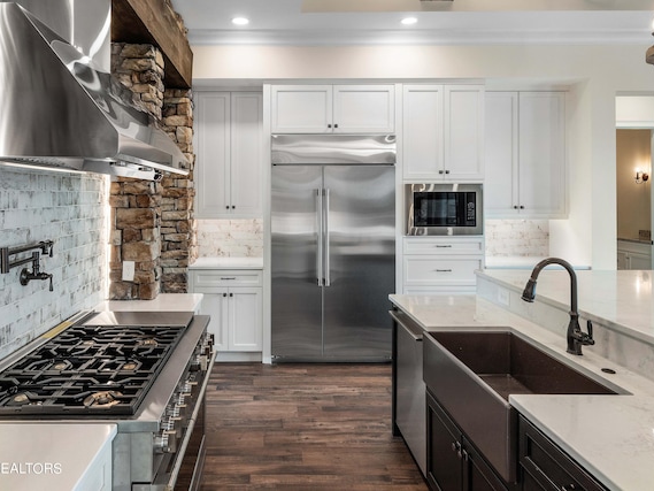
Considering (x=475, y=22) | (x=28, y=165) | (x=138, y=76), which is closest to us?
(x=28, y=165)

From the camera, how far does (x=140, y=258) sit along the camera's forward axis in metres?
3.32

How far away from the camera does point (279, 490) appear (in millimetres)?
2619

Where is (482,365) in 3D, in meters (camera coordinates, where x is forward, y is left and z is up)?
(2.51, -0.74, -0.57)

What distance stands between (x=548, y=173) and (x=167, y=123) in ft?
11.7

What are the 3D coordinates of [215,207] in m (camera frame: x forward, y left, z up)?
(4.96, 1.05, 0.36)

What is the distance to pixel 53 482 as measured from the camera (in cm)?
105

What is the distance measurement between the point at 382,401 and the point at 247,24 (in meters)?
3.18

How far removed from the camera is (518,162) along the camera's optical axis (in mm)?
5076

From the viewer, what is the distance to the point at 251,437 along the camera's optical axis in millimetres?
3208

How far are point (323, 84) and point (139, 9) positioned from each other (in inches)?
84.2

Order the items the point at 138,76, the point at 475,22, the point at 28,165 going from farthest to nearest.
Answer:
the point at 475,22
the point at 138,76
the point at 28,165

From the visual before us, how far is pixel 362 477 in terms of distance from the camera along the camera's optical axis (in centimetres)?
275

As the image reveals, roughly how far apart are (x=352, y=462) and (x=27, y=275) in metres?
1.90

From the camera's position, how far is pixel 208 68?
461cm

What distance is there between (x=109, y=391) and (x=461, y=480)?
1.37m

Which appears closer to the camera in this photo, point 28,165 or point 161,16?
point 28,165

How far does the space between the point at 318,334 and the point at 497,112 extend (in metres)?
2.70

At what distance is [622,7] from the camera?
165 inches

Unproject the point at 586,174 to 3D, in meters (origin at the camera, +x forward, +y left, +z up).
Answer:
(4.82, -2.37, 0.65)

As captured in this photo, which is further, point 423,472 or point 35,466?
point 423,472

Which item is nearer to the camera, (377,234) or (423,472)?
(423,472)

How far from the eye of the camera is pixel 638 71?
4.75m
